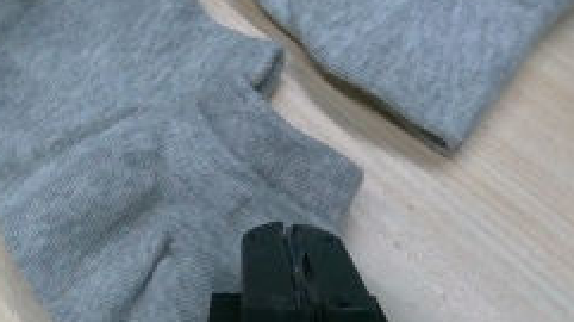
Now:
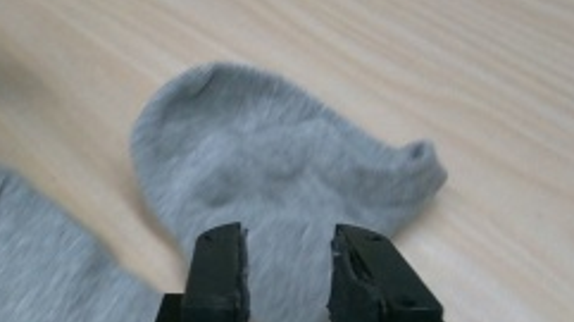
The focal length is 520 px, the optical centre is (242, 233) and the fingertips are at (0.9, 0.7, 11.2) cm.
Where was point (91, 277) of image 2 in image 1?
[183, 22]
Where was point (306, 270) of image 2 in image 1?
[459, 50]
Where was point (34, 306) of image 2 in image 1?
[114, 50]
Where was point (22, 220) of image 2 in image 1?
out of view
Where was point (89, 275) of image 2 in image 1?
[181, 18]
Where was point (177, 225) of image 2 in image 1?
[290, 4]
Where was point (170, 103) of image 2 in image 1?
out of view
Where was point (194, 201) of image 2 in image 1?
out of view
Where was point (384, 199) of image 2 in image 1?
out of view
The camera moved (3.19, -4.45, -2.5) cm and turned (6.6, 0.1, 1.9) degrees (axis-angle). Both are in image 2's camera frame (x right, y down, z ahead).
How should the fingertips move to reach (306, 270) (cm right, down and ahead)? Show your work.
Match in image 1: (459, 50)
Lens distortion: small
With the camera's turn undone = (459, 50) rotated by (-6.6, -0.1, -1.9) degrees = (446, 108)
Parallax in y = 108 - 270 = -162 px
Pixels from centre = 108 - 233 = -125 px
Depth = (focal length * move down - pixels from centre * move ahead) / parallax = (520 * (-4.45) - (-125) * (-2.5)) / (-162) = (-2314 - 312.5) / (-162) = -2626.5 / (-162) = 16.2 cm
Right of the camera = (x - centre x) * depth / focal length = (306 - 242) * 16.2 / 520 = 2.0 cm
Down from the camera = (y - centre y) * depth / focal length = (270 - 233) * 16.2 / 520 = 1.2 cm
From the fingertips = (right, down, depth) - fingertips = (2.0, 1.2, 16.2) - (0.9, 0.7, 11.2) = (1.1, 0.5, 5.0) cm
Is that point where the fingertips would close? no
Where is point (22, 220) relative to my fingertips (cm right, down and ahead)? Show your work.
Match in image 1: out of view, so can't triangulate
Estimated depth: about 17.7 cm
Right of the camera = (x - centre x) * depth / focal length = (22 - 242) * 17.7 / 520 = -7.5 cm
Down from the camera = (y - centre y) * depth / focal length = (220 - 233) * 17.7 / 520 = -0.4 cm
From the fingertips = (right, down, depth) - fingertips = (-7.5, -0.4, 17.7) - (0.9, 0.7, 11.2) = (-8.4, -1.1, 6.5) cm
Is that point where the fingertips would close? no
